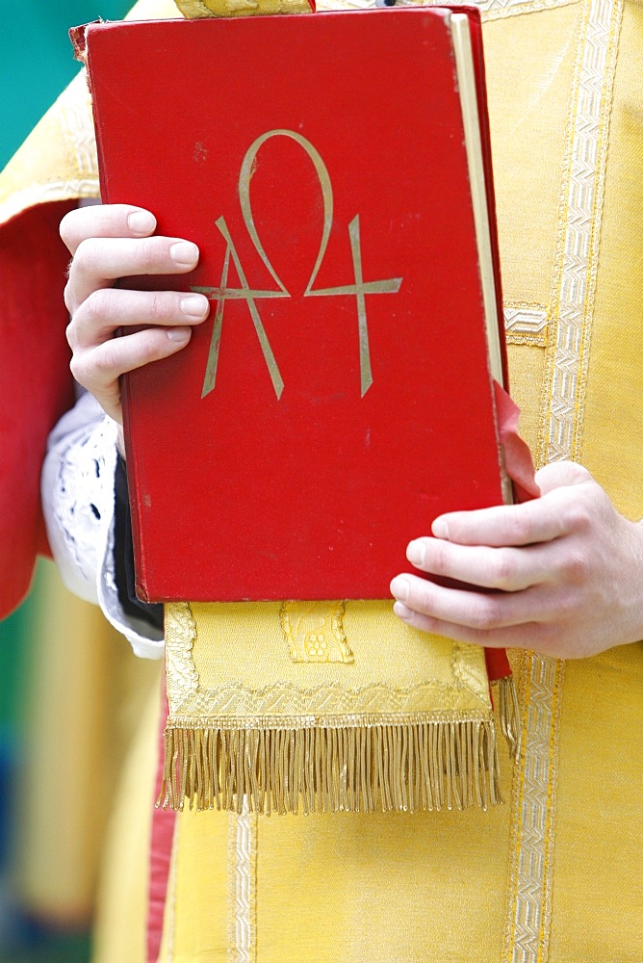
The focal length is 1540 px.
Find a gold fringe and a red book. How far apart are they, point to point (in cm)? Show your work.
Gold fringe: at (333, 767), depth ~ 84.2 cm
Red book: at (307, 297), depth ~ 79.6 cm
Offset in the image plane ~ 25.2 cm
Depth offset = 84.2 - 79.6 = 4.6 cm
Total distance = sqrt(offset in the image plane**2 + depth offset**2) = sqrt(25.2**2 + 4.6**2) = 25.6 cm
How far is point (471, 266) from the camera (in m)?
0.773
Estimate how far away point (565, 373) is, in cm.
91.4
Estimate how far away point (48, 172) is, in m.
1.017
